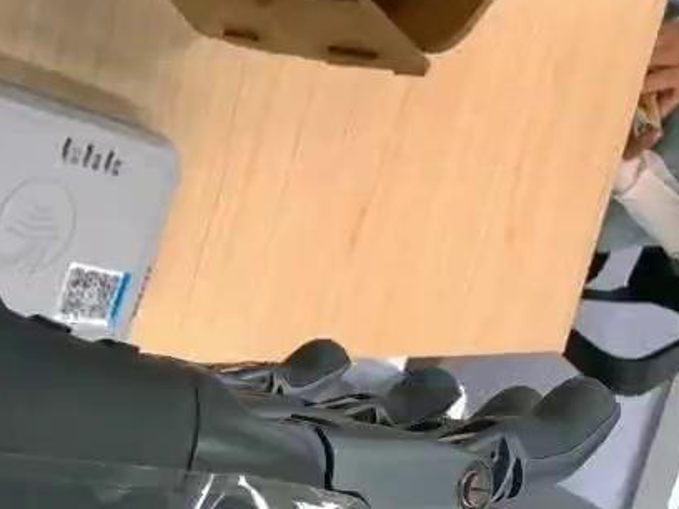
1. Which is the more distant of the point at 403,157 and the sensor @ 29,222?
The point at 403,157 sits farther back.
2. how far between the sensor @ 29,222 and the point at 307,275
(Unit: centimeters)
The distance is about 16.6 cm.
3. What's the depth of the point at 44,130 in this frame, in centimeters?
25.4 cm or so.
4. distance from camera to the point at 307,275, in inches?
Approximately 15.6 in.
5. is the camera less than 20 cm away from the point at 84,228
no
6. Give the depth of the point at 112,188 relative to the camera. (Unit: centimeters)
It's roughly 27.7 cm from the lens.
